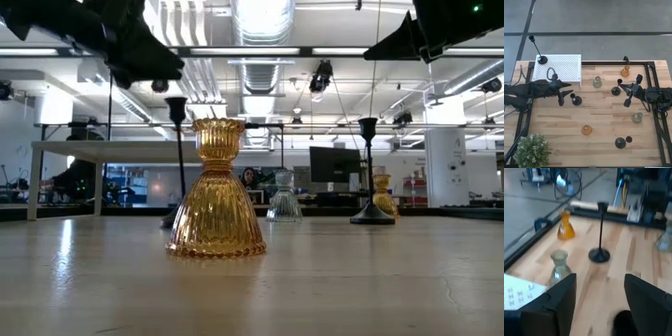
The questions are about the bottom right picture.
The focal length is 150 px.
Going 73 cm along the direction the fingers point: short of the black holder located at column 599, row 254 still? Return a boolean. false
